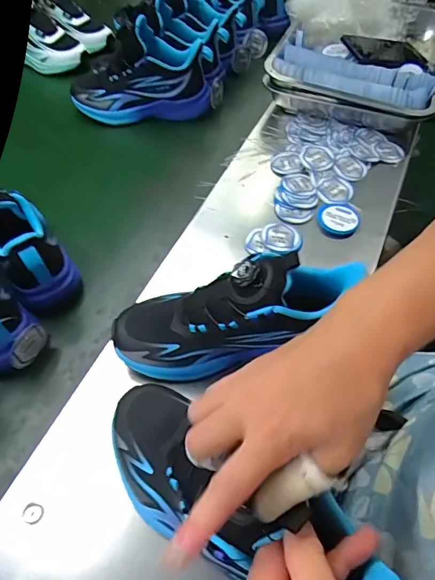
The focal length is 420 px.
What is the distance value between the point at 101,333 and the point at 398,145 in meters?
0.503

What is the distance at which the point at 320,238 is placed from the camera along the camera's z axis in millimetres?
526

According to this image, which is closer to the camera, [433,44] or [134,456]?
[134,456]

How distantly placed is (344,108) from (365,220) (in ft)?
0.668

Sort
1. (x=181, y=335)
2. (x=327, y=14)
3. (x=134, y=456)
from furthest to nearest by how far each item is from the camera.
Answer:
(x=327, y=14) → (x=181, y=335) → (x=134, y=456)

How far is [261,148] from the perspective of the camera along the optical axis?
626 mm

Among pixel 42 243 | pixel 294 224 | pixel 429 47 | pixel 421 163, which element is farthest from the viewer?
pixel 421 163

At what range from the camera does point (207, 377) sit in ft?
1.339

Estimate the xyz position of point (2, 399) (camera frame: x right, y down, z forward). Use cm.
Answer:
(-23.0, 11.7, 44.6)

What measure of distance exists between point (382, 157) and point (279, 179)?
15.9 centimetres

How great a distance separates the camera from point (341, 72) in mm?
642

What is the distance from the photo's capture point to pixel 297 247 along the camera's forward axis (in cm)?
50.7

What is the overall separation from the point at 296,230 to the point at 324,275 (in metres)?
0.153

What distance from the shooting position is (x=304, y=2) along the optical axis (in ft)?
2.264

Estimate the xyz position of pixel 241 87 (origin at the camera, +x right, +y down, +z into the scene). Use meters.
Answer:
(0.043, -0.366, 0.754)

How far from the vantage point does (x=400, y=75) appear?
0.645 meters

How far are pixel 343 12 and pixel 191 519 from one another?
76.4 cm

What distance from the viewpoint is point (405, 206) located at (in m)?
1.291

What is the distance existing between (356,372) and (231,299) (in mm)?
151

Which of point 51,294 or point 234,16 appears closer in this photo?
point 51,294

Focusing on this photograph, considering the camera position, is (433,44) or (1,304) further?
(433,44)

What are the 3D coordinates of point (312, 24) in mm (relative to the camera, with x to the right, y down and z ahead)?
(160, -445, 699)

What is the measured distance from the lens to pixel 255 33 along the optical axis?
2.663ft
